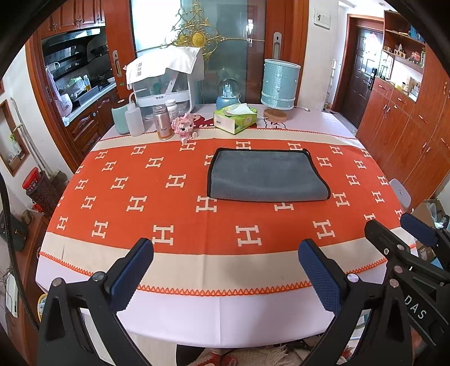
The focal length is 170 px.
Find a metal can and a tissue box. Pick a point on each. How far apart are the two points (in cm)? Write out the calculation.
Metal can: at (161, 117), depth ≈ 49.2 cm
Tissue box: at (233, 125), depth ≈ 53.4 cm
Gap across the image ≈ 23.0 cm
Depth gap = 53.4 - 49.2 = 4.2 cm
Distance = √(gap across the image² + depth gap²) = √(23.0² + 4.2²) = 23.4 cm
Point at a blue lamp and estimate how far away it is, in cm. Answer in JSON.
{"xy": [280, 82], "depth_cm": 50.0}
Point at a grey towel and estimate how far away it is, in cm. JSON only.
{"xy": [255, 176], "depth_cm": 42.1}
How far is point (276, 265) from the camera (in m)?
0.290
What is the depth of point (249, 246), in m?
0.316
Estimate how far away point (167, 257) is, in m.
0.301
